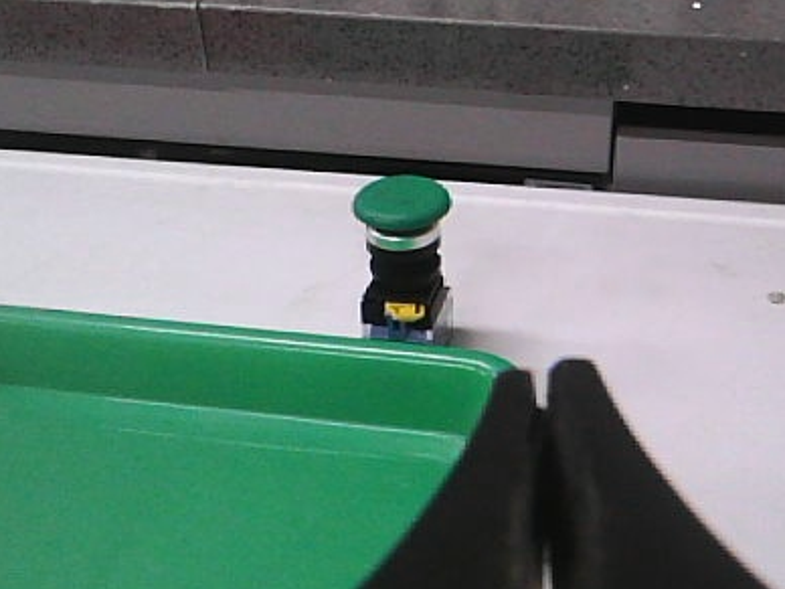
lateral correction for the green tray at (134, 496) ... left
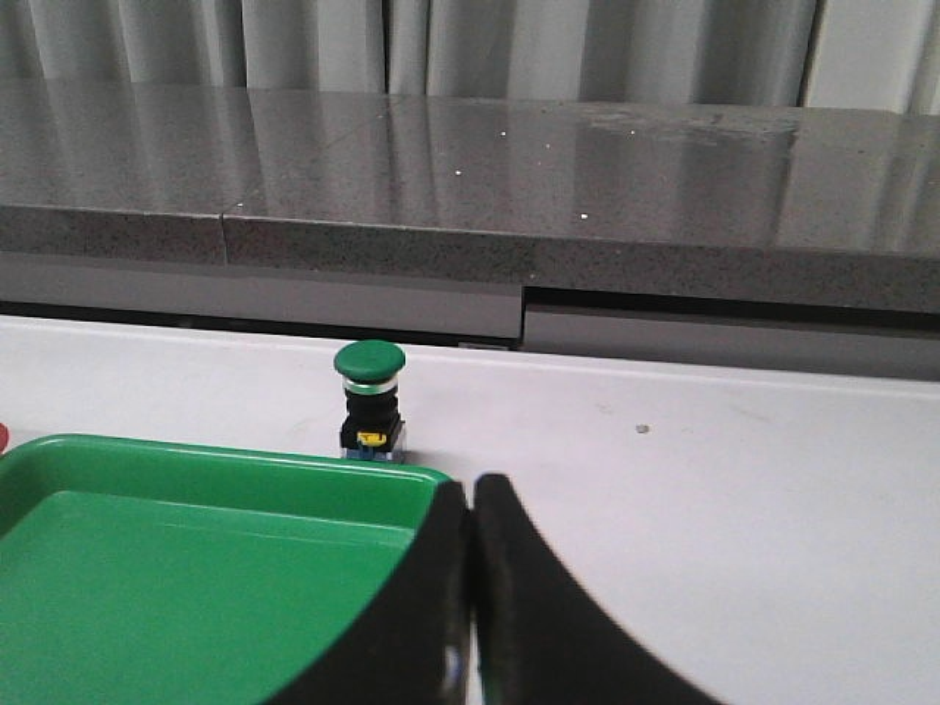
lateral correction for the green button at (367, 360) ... left
